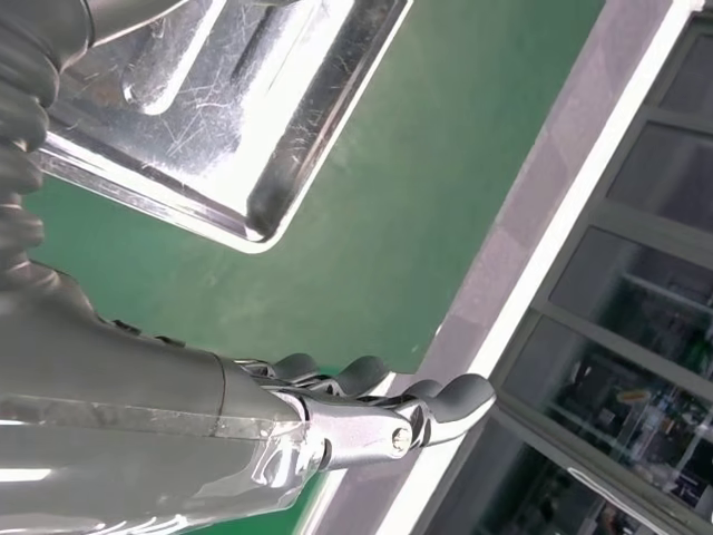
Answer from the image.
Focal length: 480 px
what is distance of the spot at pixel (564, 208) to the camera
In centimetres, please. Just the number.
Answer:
251.9
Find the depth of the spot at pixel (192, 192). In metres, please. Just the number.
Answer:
0.243
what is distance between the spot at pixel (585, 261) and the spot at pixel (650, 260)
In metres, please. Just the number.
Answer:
0.325
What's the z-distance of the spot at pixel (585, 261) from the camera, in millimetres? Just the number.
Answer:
2627
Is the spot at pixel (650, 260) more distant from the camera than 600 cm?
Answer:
Nope
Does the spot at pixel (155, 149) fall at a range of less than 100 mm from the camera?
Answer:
Nope
